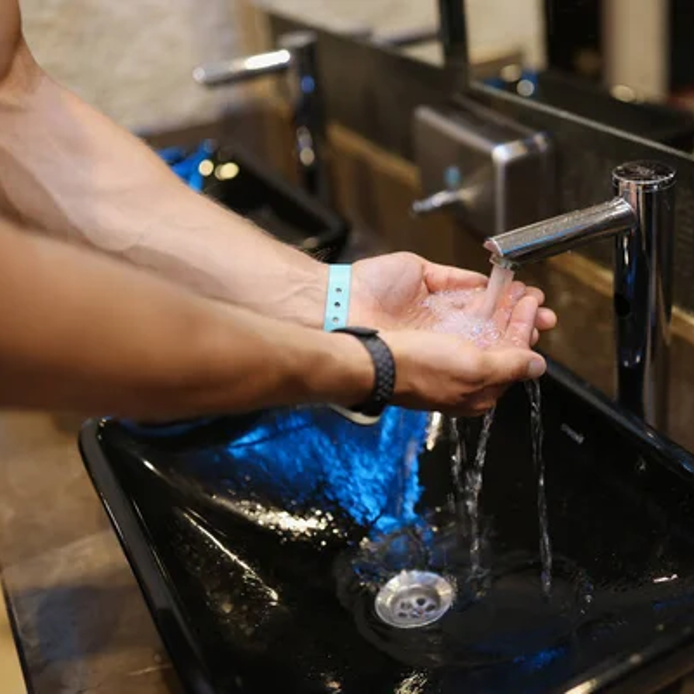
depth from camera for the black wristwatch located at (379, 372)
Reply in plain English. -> In this image, the depth of the black wristwatch located at (379, 372) is roughly 1.13 meters.
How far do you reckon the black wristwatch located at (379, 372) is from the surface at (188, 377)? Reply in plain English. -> The distance of the black wristwatch located at (379, 372) from the surface at (188, 377) is about 0.17 meters.
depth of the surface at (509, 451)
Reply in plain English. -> The surface at (509, 451) lies at roughly 1.43 meters from the camera.
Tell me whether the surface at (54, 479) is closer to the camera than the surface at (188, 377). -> no
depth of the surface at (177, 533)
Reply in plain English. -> The distance from the camera to the surface at (177, 533) comes out to 1.34 meters.
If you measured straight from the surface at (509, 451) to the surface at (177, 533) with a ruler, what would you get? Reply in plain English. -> The actual distance between the surface at (509, 451) and the surface at (177, 533) is close to 0.32 meters.
